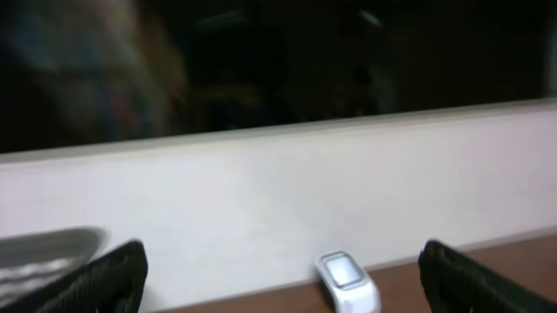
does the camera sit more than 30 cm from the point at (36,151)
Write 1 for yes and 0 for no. 1
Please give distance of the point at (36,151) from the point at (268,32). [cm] 50.2 cm
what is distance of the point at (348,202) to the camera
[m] 0.675 m
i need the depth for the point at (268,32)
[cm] 57.2 cm
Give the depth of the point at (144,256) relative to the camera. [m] 0.097 m
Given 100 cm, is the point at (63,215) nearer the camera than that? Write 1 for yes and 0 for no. 1
